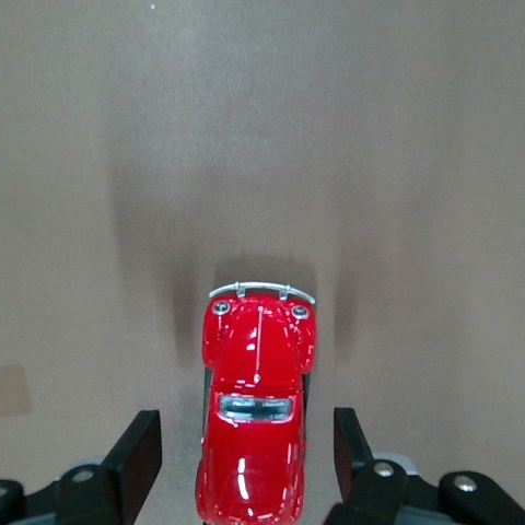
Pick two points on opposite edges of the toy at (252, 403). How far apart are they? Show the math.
Actual size ≈ 3.7 cm
Endpoints: (205, 402), (306, 406)
Size in the image = √((306 - 205)² + (406 - 402)²) = 101 px
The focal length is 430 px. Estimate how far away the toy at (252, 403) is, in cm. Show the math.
Distance = focal length · actual size / size in the image = 430 · 3.7 / 101 = 15.8 cm
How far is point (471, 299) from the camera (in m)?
0.184
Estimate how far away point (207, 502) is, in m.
0.156
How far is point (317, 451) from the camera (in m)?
0.192
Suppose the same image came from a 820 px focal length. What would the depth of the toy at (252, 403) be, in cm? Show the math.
Distance = focal length · actual size / size in the image = 820 · 3.7 / 101 = 30.0 cm
